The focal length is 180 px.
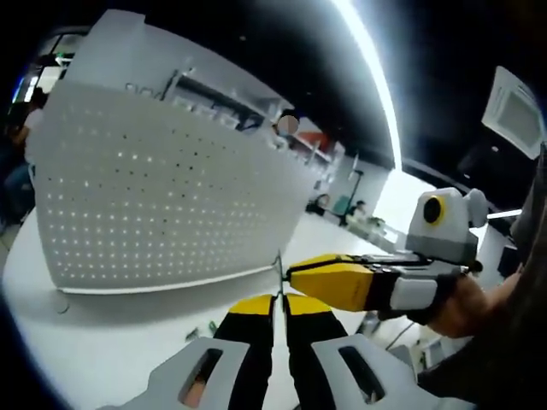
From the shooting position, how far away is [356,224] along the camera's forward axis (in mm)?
3131

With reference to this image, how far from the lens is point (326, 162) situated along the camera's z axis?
4.56 m

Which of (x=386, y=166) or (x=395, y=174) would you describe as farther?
(x=386, y=166)

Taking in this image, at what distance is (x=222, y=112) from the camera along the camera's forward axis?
8.340 ft

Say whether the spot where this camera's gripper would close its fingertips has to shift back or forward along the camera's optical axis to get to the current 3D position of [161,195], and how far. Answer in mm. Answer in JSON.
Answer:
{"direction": "forward", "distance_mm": 139}

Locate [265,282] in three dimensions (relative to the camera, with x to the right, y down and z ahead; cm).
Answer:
(-3.3, 22.9, 53.6)

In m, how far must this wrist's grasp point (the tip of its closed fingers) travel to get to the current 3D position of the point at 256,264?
0.46

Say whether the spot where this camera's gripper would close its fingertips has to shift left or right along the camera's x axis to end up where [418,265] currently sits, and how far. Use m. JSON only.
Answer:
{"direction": "right", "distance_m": 0.124}

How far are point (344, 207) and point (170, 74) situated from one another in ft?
9.92

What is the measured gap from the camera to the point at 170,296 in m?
0.32

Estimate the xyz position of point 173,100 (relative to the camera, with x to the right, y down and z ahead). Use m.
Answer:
(-1.124, -1.196, 1.506)

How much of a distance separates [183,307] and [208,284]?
0.369 ft

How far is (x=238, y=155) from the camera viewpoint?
34.6 centimetres

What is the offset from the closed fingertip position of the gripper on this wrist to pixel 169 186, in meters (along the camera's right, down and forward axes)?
(-0.177, -0.088, 0.144)

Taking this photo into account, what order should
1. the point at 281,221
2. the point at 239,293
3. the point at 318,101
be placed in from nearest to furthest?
the point at 239,293 < the point at 281,221 < the point at 318,101

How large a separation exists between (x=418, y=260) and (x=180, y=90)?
2836 millimetres

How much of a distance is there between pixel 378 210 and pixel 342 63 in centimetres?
377.2

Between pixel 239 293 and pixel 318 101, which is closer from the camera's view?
pixel 239 293

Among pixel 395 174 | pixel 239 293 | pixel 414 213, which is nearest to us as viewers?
pixel 414 213

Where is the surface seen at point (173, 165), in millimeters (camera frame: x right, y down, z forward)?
(-168, -71, 258)

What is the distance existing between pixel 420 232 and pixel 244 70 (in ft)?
10.97

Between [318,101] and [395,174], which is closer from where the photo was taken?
[318,101]

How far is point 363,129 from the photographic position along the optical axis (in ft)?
11.80

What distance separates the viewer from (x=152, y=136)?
0.21m

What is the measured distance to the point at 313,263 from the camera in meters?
0.11

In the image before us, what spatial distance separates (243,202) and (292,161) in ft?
0.58

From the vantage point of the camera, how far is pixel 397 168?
4.01 metres
